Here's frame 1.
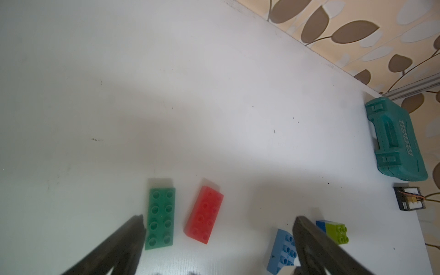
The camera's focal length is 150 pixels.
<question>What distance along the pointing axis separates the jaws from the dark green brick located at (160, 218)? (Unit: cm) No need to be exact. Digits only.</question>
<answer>6</answer>
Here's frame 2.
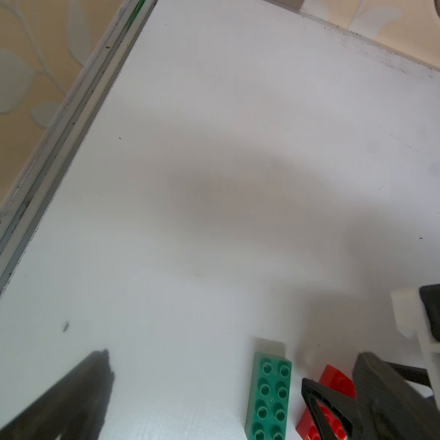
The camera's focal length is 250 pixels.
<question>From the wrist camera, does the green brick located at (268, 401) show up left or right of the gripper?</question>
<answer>right</answer>
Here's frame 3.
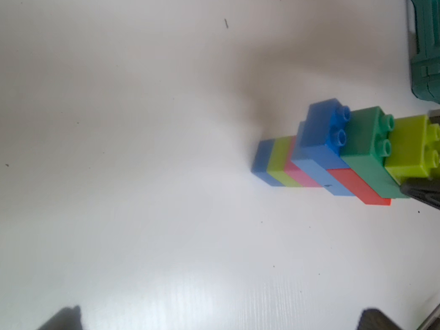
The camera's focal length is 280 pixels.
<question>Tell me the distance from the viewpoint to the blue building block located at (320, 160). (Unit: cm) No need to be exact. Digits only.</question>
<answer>20</answer>
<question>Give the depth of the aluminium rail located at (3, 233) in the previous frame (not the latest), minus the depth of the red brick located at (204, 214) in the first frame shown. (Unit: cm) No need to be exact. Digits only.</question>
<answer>5</answer>
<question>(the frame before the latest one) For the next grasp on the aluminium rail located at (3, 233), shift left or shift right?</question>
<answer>left</answer>
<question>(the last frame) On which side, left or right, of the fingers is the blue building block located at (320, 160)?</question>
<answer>right</answer>
